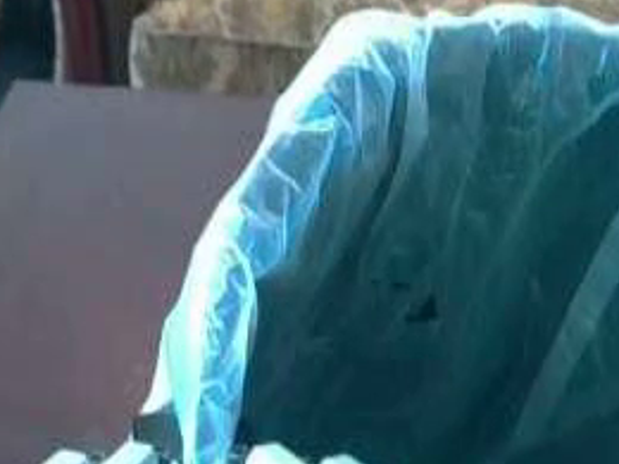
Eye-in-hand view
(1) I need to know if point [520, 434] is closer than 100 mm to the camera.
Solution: No
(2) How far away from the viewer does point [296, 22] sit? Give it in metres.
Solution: Around 1.415 m
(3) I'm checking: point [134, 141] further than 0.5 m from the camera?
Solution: Yes
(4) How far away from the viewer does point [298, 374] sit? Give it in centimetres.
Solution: Around 24.4 cm
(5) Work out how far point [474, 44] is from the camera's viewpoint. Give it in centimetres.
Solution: Around 23.4 cm
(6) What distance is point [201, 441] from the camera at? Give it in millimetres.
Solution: Around 162 mm
